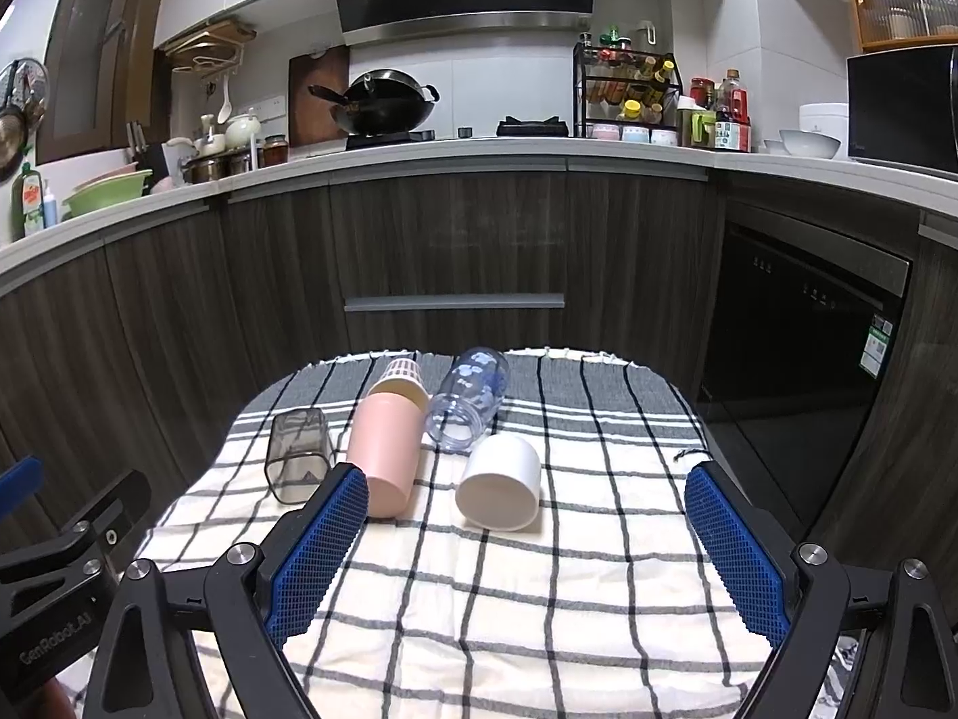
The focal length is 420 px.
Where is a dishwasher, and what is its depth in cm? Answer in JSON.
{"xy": [807, 299], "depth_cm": 62.2}
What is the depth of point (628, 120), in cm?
115.4
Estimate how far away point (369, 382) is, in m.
0.562
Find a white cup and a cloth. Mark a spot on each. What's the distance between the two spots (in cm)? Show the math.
White cup: pixel (503, 473), depth ≈ 30.9 cm
Cloth: pixel (589, 635), depth ≈ 23.8 cm
Difference across the image ≈ 12.0 cm
Depth difference = 30.9 - 23.8 = 7.1 cm
Straight-line distance = √(difference across the image² + depth difference²) = √(12.0² + 7.1²) = 13.9 cm
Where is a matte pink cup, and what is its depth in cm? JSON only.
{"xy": [386, 427], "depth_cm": 36.1}
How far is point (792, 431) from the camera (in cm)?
67.8
